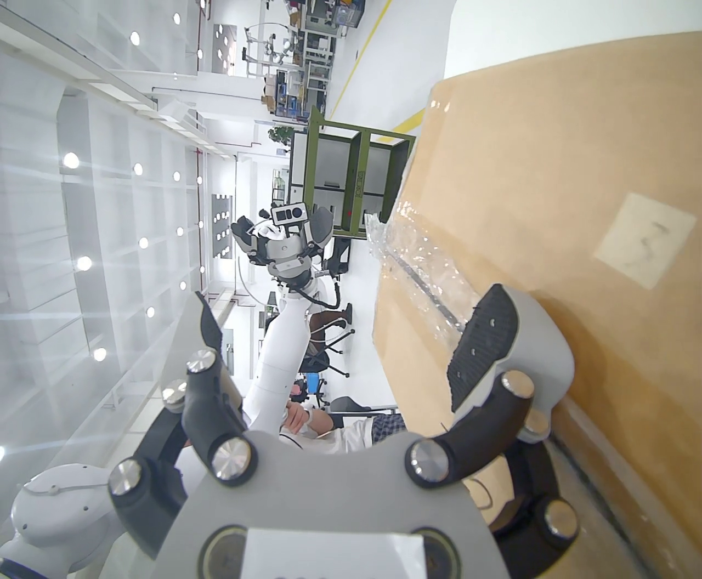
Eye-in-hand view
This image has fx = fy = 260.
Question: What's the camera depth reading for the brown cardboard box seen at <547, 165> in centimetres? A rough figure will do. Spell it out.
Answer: Nine centimetres.

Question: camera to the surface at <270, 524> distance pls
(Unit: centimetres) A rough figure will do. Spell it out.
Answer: Five centimetres.

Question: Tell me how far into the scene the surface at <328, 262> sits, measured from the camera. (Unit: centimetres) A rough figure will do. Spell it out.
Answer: Three hundred twenty-nine centimetres.

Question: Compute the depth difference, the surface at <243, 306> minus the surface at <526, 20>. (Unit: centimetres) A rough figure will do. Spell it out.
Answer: Five hundred eighty-one centimetres.

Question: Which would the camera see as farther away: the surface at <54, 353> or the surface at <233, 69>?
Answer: The surface at <233, 69>.

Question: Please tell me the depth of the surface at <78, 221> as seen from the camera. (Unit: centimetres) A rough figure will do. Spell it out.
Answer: Three hundred eighty-six centimetres.

